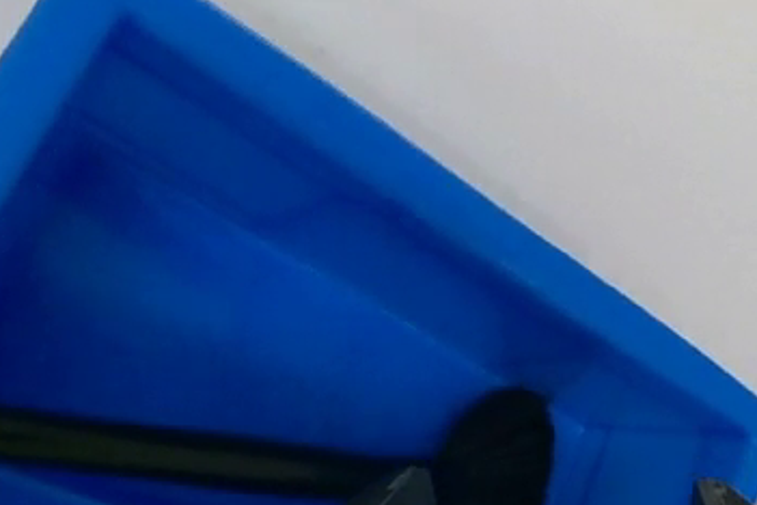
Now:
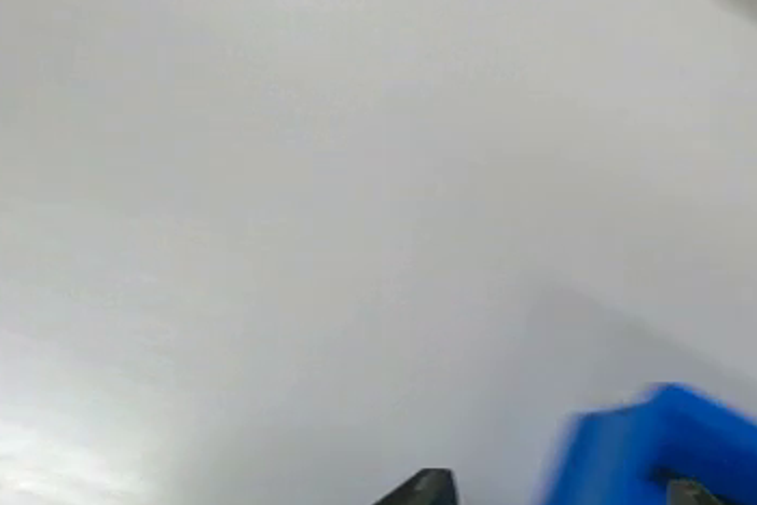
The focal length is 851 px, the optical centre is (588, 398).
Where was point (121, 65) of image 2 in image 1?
out of view
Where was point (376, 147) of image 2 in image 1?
out of view
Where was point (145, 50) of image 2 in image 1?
out of view
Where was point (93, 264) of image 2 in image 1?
out of view
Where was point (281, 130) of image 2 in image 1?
out of view
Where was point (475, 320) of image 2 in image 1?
out of view
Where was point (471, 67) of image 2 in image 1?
out of view
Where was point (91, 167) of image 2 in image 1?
out of view
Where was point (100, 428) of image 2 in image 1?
out of view
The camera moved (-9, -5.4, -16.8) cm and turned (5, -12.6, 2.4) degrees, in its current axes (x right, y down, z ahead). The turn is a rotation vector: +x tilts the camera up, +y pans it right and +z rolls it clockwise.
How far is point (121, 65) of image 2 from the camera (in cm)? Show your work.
Match in image 1: out of view, so can't triangulate
Estimated depth ≈ 33.7 cm
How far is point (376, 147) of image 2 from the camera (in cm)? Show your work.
Match in image 1: out of view, so can't triangulate
Estimated depth ≈ 37.6 cm
